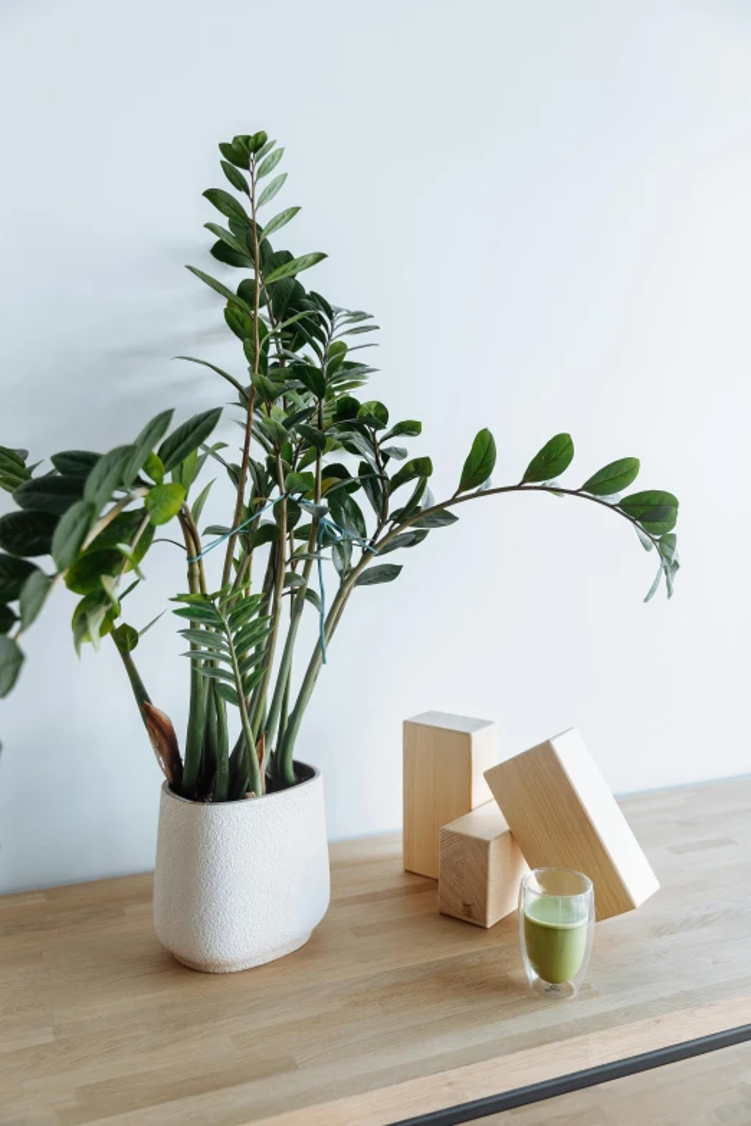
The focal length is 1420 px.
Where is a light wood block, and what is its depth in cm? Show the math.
Pixel: (573, 821)
Opposite edges: (518, 755), (639, 903)
Apparent size = √((639 - 518)² + (903 - 755)²) = 191 px
Physical size ≈ 17.3 cm
Depth = focal length · physical size / apparent size = 1420 · 17.3 / 191 = 128.6 cm
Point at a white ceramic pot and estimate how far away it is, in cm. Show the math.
Pixel: (240, 876)
Opposite edges: (173, 952), (322, 783)
Apparent size = √((322 - 173)² + (952 - 783)²) = 225 px
Physical size ≈ 19.2 cm
Depth = focal length · physical size / apparent size = 1420 · 19.2 / 225 = 121.2 cm
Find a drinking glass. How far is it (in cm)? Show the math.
Pixel: (556, 929)
Opposite edges: (556, 869), (556, 1000)
Apparent size = 1000 - 869 = 131 px
Physical size ≈ 10.9 cm
Depth = focal length · physical size / apparent size = 1420 · 10.9 / 131 = 118.2 cm
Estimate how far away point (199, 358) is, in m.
1.44
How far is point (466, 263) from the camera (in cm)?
154.5
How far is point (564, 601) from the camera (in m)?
1.65
